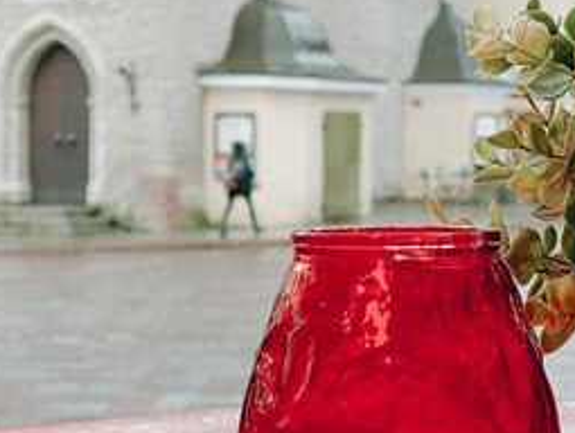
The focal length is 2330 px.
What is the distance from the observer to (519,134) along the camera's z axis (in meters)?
1.44

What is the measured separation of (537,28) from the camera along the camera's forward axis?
1.43m

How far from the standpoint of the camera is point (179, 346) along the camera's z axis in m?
11.1

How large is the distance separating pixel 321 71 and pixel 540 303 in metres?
24.1

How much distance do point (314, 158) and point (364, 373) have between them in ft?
78.6

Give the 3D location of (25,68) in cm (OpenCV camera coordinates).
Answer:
(-289, -163, 2598)

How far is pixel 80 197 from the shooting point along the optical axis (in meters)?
25.7

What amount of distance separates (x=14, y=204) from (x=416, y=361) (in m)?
24.5

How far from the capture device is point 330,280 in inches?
51.6

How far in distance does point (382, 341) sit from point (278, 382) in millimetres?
66

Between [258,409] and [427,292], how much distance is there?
0.12 metres

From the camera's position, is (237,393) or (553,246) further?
(237,393)

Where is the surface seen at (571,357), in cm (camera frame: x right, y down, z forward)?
(139, 69, 1131)

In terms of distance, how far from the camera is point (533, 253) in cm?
143

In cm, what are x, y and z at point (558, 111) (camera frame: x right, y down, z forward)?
(17, -7, 144)

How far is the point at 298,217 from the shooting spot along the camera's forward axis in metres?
25.4

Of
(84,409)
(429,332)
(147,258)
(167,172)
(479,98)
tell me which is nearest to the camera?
(429,332)

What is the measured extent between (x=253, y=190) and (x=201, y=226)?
2.50ft

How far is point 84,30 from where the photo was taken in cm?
2571

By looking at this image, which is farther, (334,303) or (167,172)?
(167,172)

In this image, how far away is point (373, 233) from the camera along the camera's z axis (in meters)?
1.31

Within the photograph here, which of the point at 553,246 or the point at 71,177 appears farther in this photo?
the point at 71,177

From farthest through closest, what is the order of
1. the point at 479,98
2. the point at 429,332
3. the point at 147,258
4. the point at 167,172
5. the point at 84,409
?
the point at 479,98, the point at 167,172, the point at 147,258, the point at 84,409, the point at 429,332
